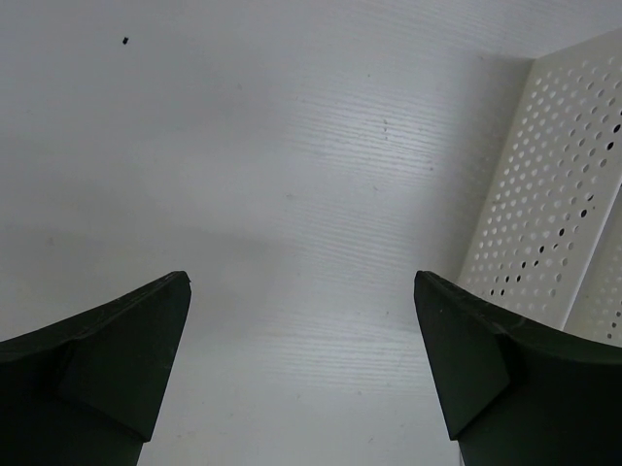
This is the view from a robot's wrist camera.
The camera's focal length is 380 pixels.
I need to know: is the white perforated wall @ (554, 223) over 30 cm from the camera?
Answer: No
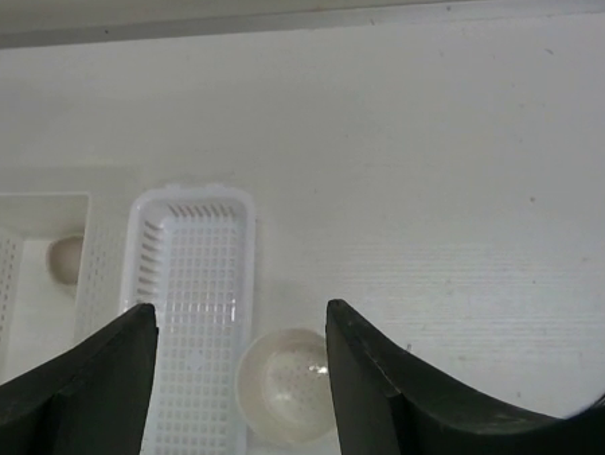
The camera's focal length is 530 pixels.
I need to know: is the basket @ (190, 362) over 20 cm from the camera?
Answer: Yes
